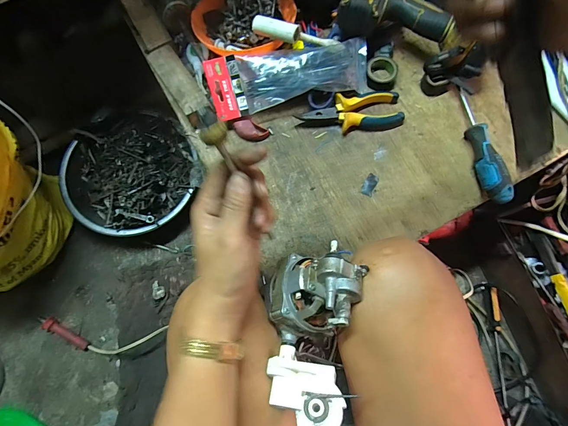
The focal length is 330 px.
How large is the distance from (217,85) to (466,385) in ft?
1.492

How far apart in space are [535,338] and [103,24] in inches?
42.17

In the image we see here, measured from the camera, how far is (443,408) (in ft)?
0.996

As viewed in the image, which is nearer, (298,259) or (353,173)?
(298,259)

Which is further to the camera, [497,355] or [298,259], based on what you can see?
[497,355]

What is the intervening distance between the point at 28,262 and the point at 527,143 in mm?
842

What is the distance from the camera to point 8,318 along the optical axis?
732 millimetres

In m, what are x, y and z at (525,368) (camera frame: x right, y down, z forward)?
(0.494, 0.317, 0.666)

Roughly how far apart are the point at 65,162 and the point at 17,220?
18.5 centimetres

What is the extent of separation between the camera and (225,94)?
455mm

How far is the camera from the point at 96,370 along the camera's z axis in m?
0.707

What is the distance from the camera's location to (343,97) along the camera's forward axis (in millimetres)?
470

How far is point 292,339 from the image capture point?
1.162ft

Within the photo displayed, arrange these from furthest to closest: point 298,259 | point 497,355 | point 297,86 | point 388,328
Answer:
1. point 497,355
2. point 297,86
3. point 298,259
4. point 388,328

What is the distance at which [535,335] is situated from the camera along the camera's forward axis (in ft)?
2.076

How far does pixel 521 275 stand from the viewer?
622mm

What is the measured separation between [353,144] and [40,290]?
77.7 cm

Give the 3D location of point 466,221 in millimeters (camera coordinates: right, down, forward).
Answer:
(396, 19, 709)

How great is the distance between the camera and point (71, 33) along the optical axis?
66.5 cm

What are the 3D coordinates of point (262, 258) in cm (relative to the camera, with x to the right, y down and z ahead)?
(-2.9, 6.1, 43.7)

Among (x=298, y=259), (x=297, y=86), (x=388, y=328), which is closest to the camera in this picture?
(x=388, y=328)

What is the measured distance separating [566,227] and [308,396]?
632 mm

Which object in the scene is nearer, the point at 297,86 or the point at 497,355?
the point at 297,86
